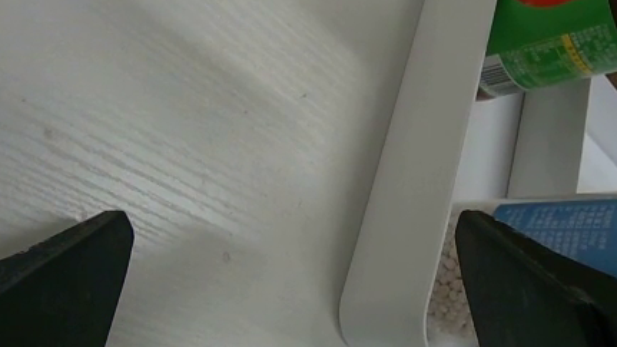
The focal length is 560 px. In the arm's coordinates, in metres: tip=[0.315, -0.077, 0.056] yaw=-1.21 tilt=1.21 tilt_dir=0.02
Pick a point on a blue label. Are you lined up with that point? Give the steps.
Blue label: at (587, 231)
Going straight down, the gripper lands at: (206, 232)
Gap right in the image: about 0.085 m
Gap up in the image: about -0.001 m
Image right, in the arm's axes = (cos(yaw), sin(yaw)) = (cos(-1.21), sin(-1.21)) = (0.353, -0.936)
Image up, in the arm's axes = (-sin(yaw), cos(yaw)) = (0.936, 0.353)
Move = gap right * image right + gap up * image up = 0.085 * (0.353, -0.936) + (-0.001) * (0.936, 0.353) = (0.029, -0.080) m
New position = tip + move = (0.315, -0.077) + (0.029, -0.080) = (0.344, -0.157) m
Length of the move = sqrt(0.029^2 + (-0.080)^2) = 0.085 m
Lined up (within 0.02 m)? 0.085 >= 0.02, so no
